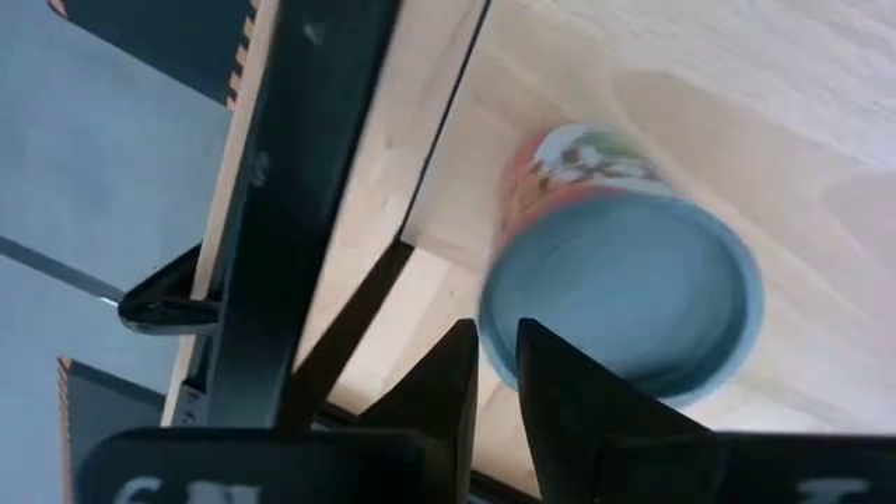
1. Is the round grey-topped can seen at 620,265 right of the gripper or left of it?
Right
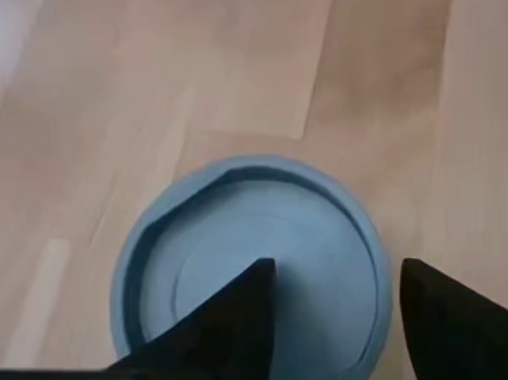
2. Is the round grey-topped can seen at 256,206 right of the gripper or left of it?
Left
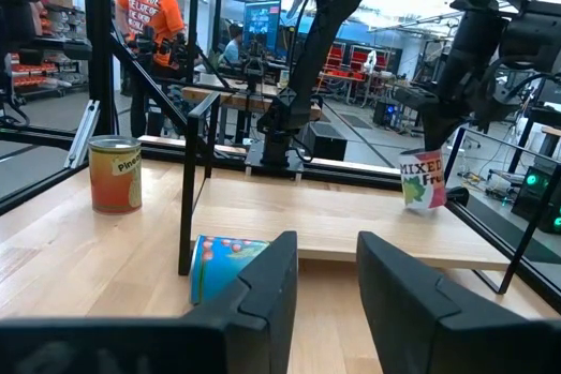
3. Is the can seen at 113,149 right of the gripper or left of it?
Left
